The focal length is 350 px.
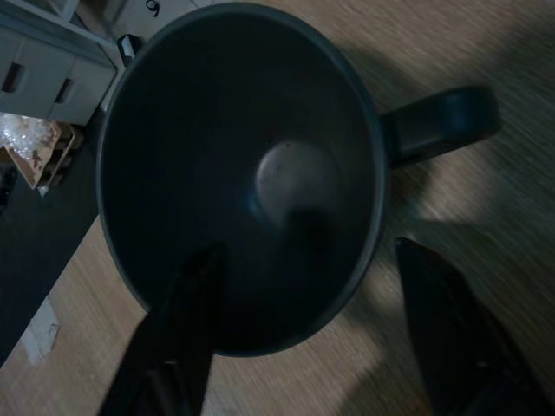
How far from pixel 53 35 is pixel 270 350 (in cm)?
118.1

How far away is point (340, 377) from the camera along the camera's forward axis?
0.167m

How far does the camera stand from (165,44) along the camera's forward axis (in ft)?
0.371

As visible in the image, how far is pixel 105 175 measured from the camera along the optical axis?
0.409ft

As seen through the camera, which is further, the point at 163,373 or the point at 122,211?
the point at 122,211

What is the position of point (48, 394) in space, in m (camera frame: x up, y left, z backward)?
(-0.142, 0.175, -0.267)

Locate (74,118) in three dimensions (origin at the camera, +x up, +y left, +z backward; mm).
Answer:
(281, 648, -1102)

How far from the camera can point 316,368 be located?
0.570 ft

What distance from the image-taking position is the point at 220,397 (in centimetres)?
20.2

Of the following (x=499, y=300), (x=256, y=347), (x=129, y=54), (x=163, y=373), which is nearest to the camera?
(x=163, y=373)

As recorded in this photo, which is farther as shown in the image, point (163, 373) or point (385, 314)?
point (385, 314)

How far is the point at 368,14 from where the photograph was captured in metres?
0.170

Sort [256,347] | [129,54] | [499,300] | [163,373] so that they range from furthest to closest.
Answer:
[129,54], [499,300], [256,347], [163,373]

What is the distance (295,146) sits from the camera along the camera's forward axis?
0.151 metres

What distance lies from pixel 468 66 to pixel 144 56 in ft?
0.427

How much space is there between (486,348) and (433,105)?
62mm

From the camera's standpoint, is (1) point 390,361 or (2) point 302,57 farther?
(1) point 390,361

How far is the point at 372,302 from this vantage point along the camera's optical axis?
0.162 meters

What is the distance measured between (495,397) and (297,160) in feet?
0.353

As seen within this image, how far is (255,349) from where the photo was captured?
0.329 ft

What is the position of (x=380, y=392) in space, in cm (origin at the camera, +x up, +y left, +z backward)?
(-8.3, -4.5, -15.8)

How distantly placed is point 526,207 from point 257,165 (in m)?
0.110
